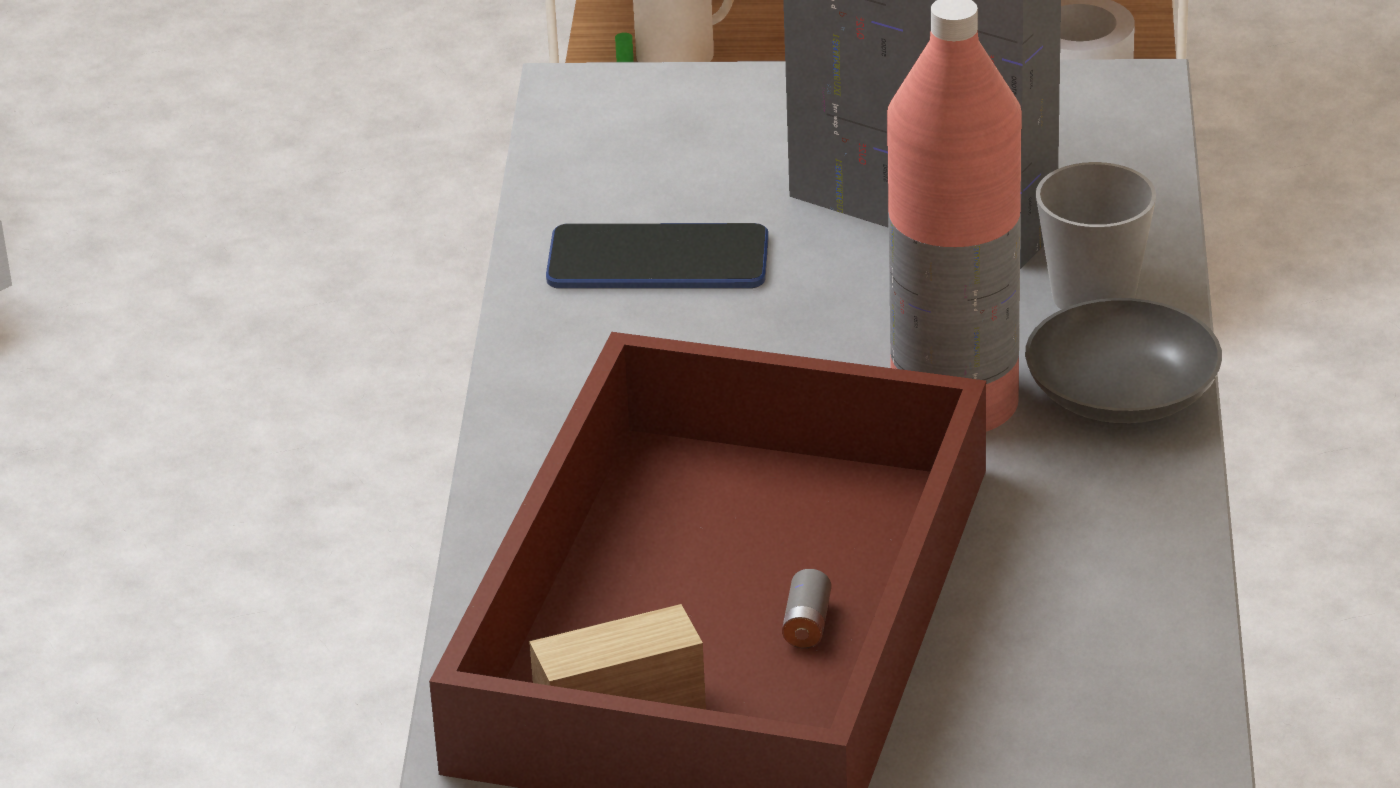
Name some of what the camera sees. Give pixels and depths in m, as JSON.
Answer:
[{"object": "battery", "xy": [806, 608], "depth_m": 2.522}, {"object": "block", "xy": [628, 659], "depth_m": 2.436}]

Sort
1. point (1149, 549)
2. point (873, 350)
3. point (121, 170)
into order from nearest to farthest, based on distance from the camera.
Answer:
1. point (1149, 549)
2. point (873, 350)
3. point (121, 170)

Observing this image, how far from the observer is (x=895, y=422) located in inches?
104.78

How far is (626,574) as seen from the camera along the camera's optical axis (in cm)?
259.9

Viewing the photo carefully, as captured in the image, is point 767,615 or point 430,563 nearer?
point 767,615

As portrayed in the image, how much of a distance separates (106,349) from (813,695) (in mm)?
1997

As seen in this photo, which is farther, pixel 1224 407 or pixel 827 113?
pixel 1224 407

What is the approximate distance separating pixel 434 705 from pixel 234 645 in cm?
152.8

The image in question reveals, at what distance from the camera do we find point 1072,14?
4131mm

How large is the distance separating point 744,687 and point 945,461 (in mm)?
203

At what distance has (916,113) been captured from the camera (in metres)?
2.586

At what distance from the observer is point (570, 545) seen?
2623mm

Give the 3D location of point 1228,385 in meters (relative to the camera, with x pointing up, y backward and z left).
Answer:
(0.009, -4.204, -0.559)

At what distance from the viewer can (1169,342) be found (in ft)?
9.091

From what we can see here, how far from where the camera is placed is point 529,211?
2.964 meters

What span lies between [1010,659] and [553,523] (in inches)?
12.17

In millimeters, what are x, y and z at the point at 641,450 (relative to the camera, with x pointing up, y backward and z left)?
(-38, -2710, 40)

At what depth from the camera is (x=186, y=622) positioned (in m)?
3.946
